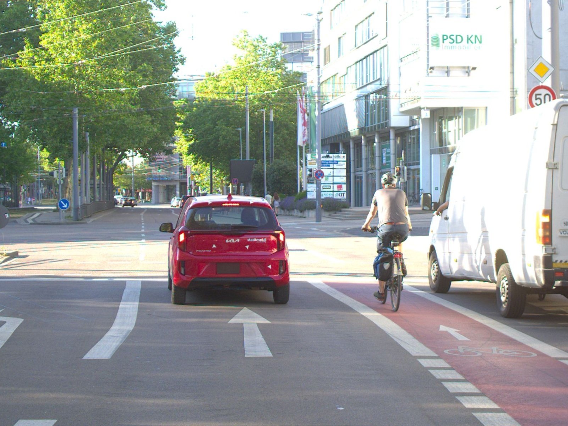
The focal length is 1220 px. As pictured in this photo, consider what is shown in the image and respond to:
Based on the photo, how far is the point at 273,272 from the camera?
16254 millimetres

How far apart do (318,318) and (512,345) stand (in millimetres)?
3083

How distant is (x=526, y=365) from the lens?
11096mm

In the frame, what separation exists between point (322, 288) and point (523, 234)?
5622 millimetres

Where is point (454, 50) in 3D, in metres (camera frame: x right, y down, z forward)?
(10.88, -10.28, 77.47)

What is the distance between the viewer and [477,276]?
1699cm

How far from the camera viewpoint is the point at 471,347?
12209 mm

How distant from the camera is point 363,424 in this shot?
26.7ft

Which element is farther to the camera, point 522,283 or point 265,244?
point 265,244

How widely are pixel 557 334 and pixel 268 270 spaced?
4.19 m

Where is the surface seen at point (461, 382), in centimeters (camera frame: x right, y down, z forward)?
(145, 137, 992)

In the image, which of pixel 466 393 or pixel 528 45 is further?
pixel 528 45

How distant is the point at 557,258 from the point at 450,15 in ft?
216

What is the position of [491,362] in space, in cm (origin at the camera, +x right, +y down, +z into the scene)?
(192, 138, 1127)

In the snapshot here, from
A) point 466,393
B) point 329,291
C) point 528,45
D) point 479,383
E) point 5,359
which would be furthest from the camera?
point 528,45

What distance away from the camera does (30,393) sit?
9203 millimetres

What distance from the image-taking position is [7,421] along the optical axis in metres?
8.16

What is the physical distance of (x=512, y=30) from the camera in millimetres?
78422

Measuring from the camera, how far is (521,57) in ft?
247

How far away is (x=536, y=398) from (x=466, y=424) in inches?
43.7

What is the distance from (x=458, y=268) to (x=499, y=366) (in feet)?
23.8

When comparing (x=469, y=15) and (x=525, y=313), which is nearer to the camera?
(x=525, y=313)

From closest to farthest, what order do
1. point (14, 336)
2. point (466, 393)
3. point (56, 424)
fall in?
point (56, 424) → point (466, 393) → point (14, 336)
